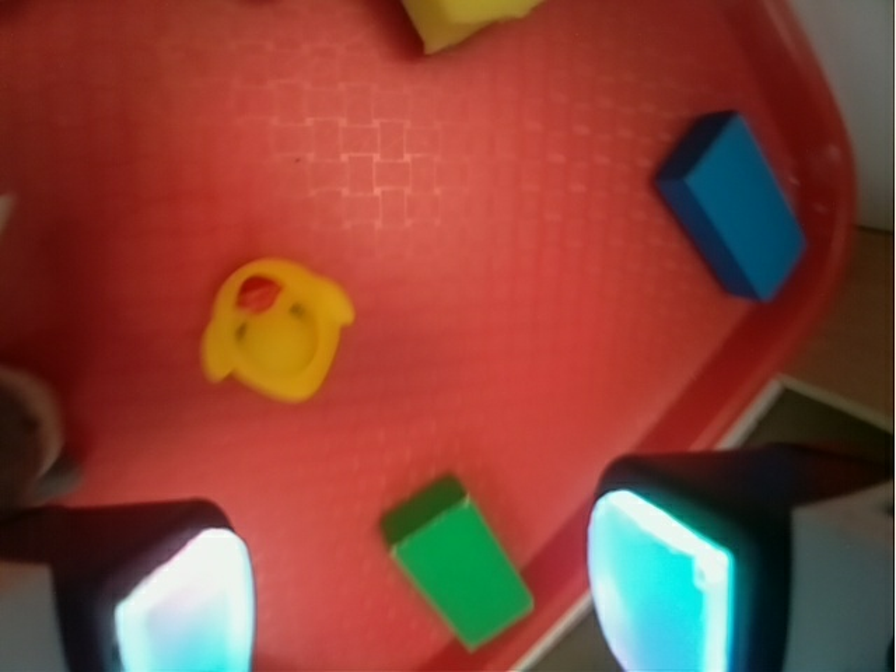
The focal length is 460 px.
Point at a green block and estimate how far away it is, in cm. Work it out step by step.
Pixel: (461, 562)
Edge pixels: (417, 590), (496, 538)
Apparent size = sqrt((496 - 417)**2 + (590 - 538)**2) = 95 px
Physical size ~ 3.0 cm
Distance from the camera = focal length * physical size / apparent size = 460 * 3.0 / 95 = 14.5 cm
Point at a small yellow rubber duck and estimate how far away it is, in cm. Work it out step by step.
Pixel: (276, 332)
Edge pixels: (213, 308), (336, 350)
Apparent size = sqrt((336 - 213)**2 + (350 - 308)**2) = 130 px
Physical size ~ 2.8 cm
Distance from the camera = focal length * physical size / apparent size = 460 * 2.8 / 130 = 9.9 cm
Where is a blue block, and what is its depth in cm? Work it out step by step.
Pixel: (731, 206)
Edge pixels: (688, 234), (779, 185)
Apparent size = sqrt((779 - 688)**2 + (234 - 185)**2) = 103 px
Physical size ~ 3.4 cm
Distance from the camera = focal length * physical size / apparent size = 460 * 3.4 / 103 = 15.2 cm
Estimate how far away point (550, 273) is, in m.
0.14
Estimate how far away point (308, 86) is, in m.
0.11
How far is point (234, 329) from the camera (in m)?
0.10
